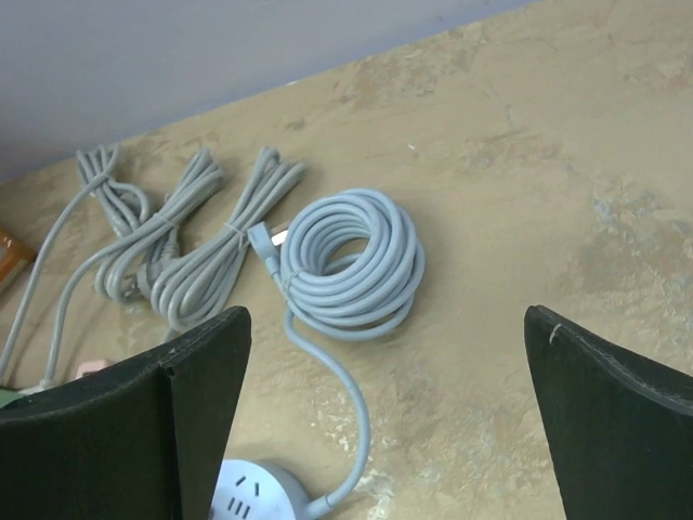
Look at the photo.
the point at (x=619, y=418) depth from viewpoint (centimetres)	8.3
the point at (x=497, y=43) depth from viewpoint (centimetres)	44.6
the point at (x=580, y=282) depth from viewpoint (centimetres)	30.9
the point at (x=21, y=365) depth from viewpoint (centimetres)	47.5
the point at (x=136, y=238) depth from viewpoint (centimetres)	43.9
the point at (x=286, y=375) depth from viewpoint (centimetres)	36.3
